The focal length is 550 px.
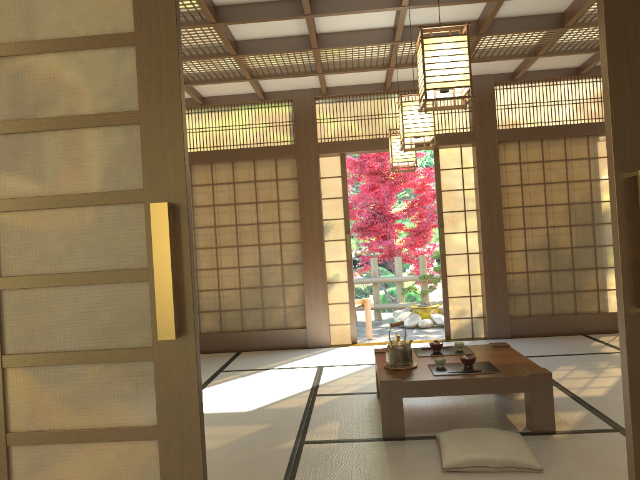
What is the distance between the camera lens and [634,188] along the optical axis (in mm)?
1188

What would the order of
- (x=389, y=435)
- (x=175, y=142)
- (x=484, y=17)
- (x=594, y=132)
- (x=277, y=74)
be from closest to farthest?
(x=175, y=142), (x=389, y=435), (x=484, y=17), (x=277, y=74), (x=594, y=132)

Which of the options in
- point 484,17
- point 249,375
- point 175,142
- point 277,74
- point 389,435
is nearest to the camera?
point 175,142

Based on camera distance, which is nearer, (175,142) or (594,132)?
(175,142)

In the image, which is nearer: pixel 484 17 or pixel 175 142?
pixel 175 142

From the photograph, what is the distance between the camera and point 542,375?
3226mm

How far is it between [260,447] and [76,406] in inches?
86.2

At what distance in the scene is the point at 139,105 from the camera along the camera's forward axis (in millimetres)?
1259

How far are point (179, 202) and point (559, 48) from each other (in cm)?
528

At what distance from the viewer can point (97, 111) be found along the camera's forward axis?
127cm

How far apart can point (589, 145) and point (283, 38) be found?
373 cm

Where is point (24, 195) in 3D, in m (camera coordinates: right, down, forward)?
(-0.69, -0.10, 1.29)

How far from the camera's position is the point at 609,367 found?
4640 millimetres

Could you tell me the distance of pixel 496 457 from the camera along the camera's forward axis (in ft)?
9.06

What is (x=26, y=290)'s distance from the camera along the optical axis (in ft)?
4.21

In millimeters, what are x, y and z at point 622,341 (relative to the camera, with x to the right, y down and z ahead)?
(656, 220, 1203)

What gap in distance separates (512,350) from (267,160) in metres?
3.67

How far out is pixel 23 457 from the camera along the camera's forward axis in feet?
4.20

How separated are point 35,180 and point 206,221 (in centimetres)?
532

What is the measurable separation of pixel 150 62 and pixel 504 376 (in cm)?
274

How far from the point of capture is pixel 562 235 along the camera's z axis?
6297 millimetres

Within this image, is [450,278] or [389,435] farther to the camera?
[450,278]

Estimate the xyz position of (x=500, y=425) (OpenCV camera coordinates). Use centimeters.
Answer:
(110, 114, 339)
